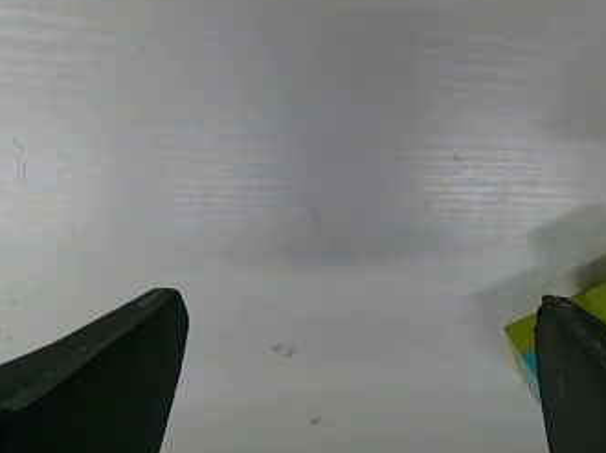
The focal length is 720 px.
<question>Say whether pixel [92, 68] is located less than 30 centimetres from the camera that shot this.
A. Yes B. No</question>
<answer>A</answer>
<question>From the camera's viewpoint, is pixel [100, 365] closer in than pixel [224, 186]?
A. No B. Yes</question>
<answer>B</answer>
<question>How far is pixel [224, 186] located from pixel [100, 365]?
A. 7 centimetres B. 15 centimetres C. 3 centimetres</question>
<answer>B</answer>
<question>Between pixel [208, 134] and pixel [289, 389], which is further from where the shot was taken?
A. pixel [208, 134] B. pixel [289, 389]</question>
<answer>B</answer>
